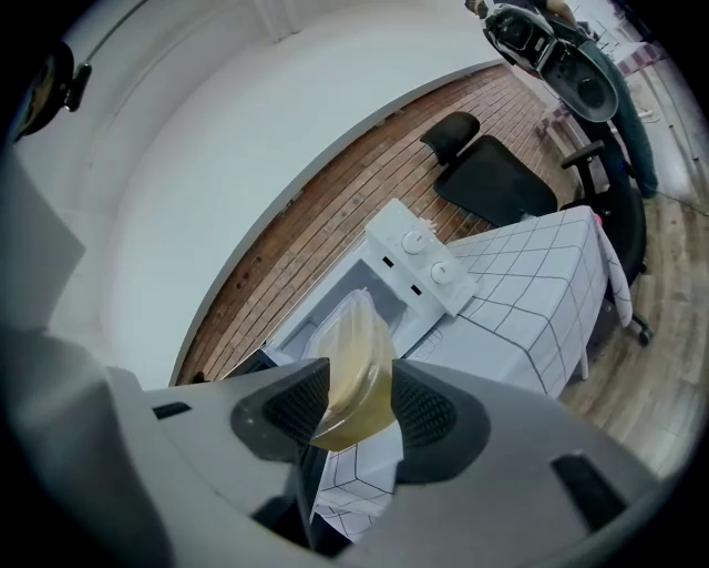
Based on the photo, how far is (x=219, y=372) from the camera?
2.884 feet

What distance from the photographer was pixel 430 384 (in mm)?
71

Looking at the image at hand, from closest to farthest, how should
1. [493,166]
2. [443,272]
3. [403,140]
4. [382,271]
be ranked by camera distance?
[443,272] < [382,271] < [493,166] < [403,140]

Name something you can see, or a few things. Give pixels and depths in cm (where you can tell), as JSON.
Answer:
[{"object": "container", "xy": [353, 371]}, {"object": "microwave", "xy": [387, 276], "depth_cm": 32.3}]

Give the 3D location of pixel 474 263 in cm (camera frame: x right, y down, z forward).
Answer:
(31.8, -4.9, 39.7)

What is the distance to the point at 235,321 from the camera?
834 mm

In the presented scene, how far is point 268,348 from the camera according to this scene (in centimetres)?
33.7

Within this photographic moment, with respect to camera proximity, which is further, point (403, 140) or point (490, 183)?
point (403, 140)

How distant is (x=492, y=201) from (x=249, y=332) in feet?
4.561

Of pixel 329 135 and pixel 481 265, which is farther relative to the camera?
pixel 329 135

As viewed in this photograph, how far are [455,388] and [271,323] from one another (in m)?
0.931

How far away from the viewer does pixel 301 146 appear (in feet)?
2.023

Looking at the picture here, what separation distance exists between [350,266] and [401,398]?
0.842ft

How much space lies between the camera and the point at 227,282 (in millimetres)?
812

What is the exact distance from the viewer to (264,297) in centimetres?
81.5

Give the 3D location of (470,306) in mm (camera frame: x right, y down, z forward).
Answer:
(226, 51, 296)

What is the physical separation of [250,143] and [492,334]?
114.0 cm

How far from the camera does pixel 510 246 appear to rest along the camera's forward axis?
300mm
